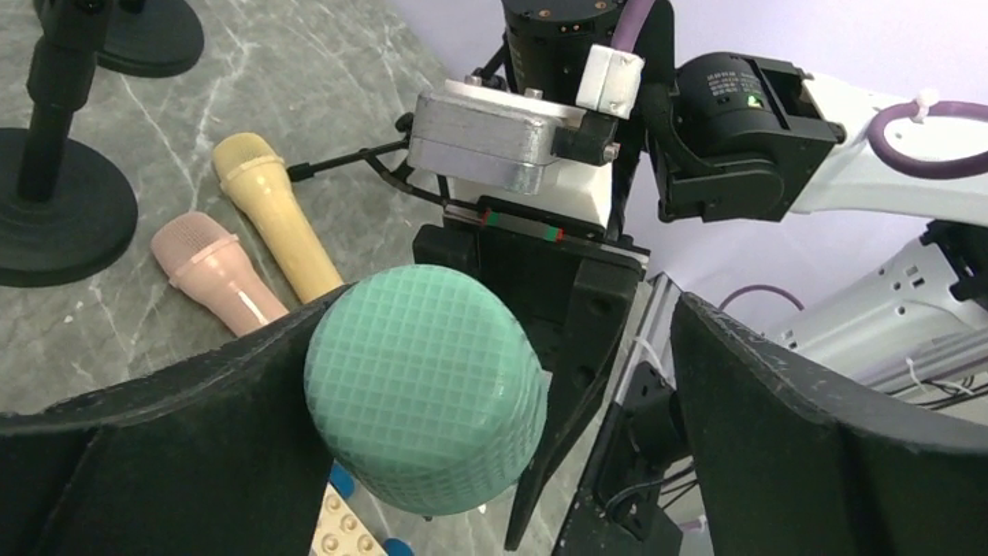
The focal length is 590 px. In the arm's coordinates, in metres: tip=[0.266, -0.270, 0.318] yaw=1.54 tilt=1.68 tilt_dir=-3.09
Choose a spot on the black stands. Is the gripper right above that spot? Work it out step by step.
Black stands: pixel (47, 193)
Where the gripper would land: below the picture
Gap right in the picture ≈ -0.163 m
Gap up in the picture ≈ 0.176 m
Picture right, in the arm's axes = (cos(yaw), sin(yaw)) = (cos(1.54), sin(1.54)) = (0.031, 1.000)
Picture up, in the arm's axes = (-sin(yaw), cos(yaw)) = (-1.000, 0.031)
Move = gap right × picture right + gap up × picture up = -0.163 × (0.031, 1.000) + 0.176 × (-1.000, 0.031) = (-0.181, -0.158) m
Goal = tip + move = (0.266, -0.270) + (-0.181, -0.158) = (0.085, -0.428) m
Distance to move = √((-0.181)² + (-0.158)²) = 0.240 m
Lined up (within 0.02 m)? 0.240 ≥ 0.02, so no
